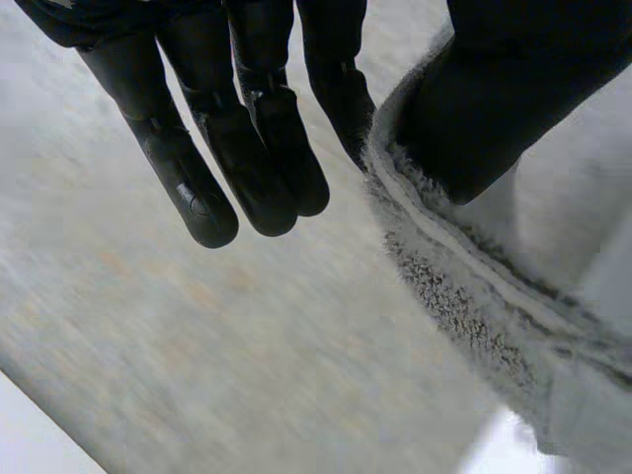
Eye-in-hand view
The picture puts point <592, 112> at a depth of 0.609 m.
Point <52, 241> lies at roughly 0.598 m from the camera.
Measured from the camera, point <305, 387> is 0.545 m away.
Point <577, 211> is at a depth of 0.580 m.
